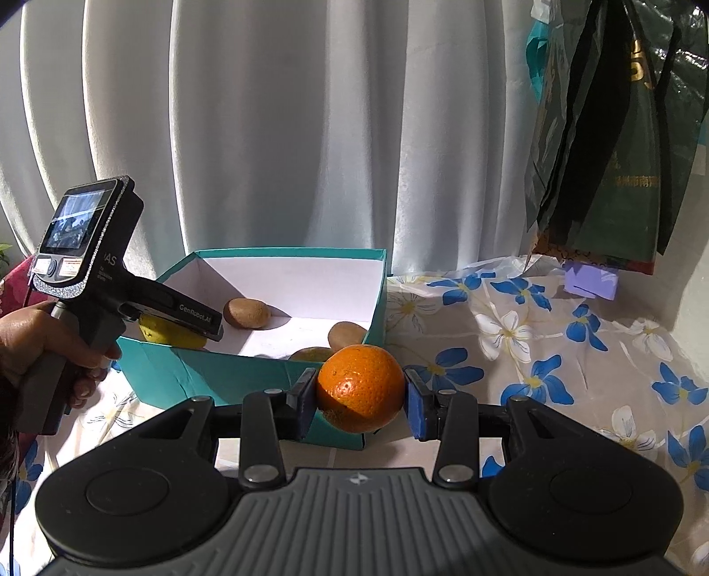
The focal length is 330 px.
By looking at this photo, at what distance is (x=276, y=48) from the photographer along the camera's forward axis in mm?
354

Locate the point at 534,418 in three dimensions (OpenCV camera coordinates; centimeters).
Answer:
(4.8, 3.3, 7.7)

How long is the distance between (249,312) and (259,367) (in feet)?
0.701

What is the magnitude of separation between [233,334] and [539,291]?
487 mm

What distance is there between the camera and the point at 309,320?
1.528 ft

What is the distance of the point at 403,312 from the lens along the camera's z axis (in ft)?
1.531

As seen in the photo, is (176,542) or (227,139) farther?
(227,139)

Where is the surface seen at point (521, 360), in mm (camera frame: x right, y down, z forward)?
(198, 76, 363)

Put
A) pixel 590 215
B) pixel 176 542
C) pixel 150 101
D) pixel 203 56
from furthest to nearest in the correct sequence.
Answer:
pixel 150 101, pixel 203 56, pixel 590 215, pixel 176 542

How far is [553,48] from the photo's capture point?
247 mm

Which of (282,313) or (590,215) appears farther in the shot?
(282,313)

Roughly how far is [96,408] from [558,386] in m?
0.570

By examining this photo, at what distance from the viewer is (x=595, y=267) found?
0.338 meters

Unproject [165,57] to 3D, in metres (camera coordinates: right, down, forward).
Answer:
(-0.285, -0.356, 0.328)

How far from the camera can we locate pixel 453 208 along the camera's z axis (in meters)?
0.504

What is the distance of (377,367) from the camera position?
0.393 feet

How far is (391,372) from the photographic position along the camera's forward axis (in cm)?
12.1

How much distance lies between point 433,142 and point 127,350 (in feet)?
1.570

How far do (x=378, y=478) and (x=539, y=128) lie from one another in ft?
1.424

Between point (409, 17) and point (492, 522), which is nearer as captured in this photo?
point (492, 522)

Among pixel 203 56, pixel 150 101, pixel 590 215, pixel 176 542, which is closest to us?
pixel 176 542

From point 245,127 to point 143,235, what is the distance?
238 millimetres

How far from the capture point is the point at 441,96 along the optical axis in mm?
402
